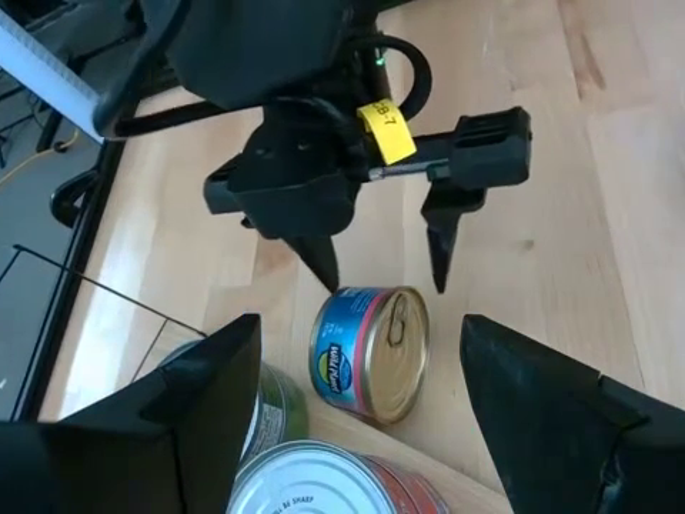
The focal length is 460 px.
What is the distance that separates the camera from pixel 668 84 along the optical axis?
347 mm

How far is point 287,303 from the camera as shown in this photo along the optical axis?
39.1cm

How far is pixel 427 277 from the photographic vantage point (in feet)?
1.155

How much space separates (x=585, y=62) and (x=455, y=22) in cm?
13.7

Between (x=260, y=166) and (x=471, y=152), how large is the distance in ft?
0.308

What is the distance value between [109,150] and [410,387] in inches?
19.90

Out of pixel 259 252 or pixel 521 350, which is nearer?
pixel 521 350

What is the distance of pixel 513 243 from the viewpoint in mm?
338

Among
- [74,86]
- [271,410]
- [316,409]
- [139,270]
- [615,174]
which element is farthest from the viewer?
[74,86]

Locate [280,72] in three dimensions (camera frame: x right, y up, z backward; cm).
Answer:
(-2.1, 6.1, -15.2)

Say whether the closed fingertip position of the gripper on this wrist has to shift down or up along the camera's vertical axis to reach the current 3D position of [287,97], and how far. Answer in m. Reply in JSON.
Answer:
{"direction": "up", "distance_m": 0.090}

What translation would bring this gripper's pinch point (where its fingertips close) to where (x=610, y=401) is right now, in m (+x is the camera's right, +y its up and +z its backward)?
(0.035, -0.001, 0.041)

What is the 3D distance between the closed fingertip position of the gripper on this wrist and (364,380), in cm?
15.9

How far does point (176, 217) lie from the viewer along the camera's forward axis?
0.499 meters

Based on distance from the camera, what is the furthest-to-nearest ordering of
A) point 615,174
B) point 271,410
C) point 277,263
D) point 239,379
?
point 277,263 > point 615,174 > point 271,410 > point 239,379

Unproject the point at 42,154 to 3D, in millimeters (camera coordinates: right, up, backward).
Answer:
(-1851, 629, -2722)

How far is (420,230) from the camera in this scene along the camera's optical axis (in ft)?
1.224

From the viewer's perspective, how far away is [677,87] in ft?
1.126

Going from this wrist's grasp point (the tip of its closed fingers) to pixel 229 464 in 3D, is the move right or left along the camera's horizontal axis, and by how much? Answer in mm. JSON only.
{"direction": "left", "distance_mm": 25}

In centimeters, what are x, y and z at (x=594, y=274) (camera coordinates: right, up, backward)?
(16.3, -1.2, -30.8)

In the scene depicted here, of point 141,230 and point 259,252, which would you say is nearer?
point 259,252

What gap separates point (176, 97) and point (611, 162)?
514 mm

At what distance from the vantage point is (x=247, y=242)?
441mm

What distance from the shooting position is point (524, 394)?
0.260 feet

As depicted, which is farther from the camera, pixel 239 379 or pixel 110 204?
pixel 110 204

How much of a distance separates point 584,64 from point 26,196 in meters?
3.012
